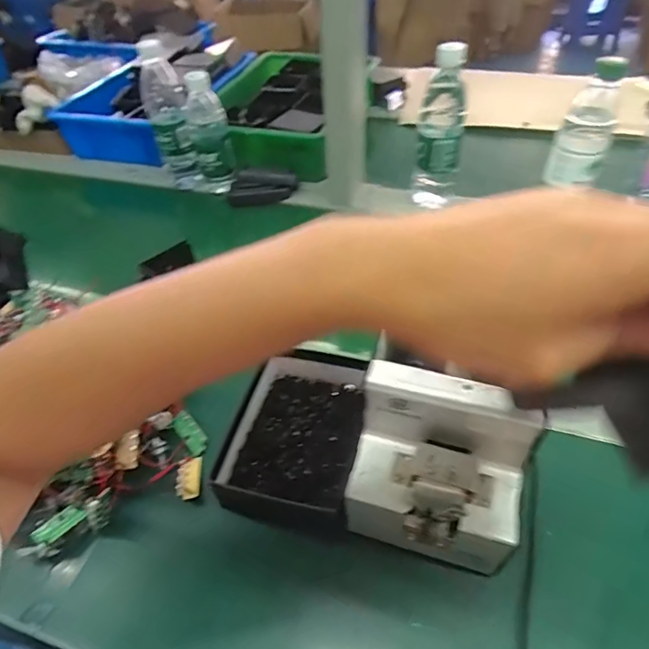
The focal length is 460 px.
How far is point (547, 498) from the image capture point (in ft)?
1.462

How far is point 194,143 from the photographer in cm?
78.2

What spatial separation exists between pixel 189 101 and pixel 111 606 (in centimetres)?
69.1

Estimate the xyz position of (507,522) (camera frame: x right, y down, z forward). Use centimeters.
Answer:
(12.8, 13.8, 32.1)

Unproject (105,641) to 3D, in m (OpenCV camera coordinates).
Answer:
(-0.182, 0.263, 0.382)

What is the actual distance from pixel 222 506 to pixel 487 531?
239mm

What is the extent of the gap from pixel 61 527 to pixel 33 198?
3.161 ft

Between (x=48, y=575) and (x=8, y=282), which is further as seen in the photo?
(x=8, y=282)

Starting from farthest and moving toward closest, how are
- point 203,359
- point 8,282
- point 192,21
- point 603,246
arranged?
point 192,21 > point 8,282 > point 203,359 > point 603,246

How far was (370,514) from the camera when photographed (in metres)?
0.389

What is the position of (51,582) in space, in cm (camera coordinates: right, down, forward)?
(-22.8, 21.6, 38.5)

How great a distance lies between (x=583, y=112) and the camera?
589mm

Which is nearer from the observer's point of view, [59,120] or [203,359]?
[203,359]

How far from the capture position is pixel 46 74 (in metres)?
1.093

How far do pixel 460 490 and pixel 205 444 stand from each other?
255 millimetres

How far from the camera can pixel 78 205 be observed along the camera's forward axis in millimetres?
1175

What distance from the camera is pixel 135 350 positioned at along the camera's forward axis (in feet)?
0.749

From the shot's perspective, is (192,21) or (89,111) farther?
(192,21)

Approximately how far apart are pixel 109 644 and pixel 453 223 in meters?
0.437

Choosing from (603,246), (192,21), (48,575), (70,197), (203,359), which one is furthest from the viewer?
(192,21)

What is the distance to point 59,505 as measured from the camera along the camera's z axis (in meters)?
0.399

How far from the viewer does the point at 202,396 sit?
0.476 metres

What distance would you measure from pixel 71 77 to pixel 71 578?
1.162 meters
